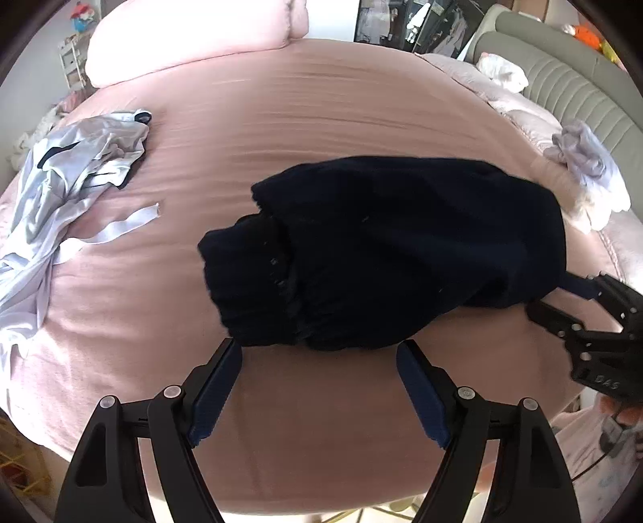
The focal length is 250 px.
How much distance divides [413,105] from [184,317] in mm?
407

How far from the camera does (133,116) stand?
0.24 meters

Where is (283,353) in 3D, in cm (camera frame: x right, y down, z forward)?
(-1.8, 4.4, 13.0)

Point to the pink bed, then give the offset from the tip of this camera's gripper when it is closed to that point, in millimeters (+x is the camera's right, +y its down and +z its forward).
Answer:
(314,423), offset (-1, 43, -18)

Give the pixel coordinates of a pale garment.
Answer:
[68, 177]

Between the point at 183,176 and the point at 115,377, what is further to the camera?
the point at 183,176

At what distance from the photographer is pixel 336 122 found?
0.24m

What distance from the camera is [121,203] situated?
0.576 ft

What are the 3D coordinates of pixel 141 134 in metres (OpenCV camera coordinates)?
(-0.227, -0.179, 0.225)

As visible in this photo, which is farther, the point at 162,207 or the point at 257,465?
the point at 162,207

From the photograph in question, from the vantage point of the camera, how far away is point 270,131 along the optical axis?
0.745 ft

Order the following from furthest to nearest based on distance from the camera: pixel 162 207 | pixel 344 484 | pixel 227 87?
pixel 227 87, pixel 162 207, pixel 344 484

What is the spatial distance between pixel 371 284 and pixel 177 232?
142mm

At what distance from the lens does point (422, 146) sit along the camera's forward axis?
23.6 cm

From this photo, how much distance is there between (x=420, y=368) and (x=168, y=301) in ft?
0.47

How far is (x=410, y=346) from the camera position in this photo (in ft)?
0.34

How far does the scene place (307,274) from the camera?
104mm

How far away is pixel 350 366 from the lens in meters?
0.13

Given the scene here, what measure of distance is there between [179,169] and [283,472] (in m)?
0.25
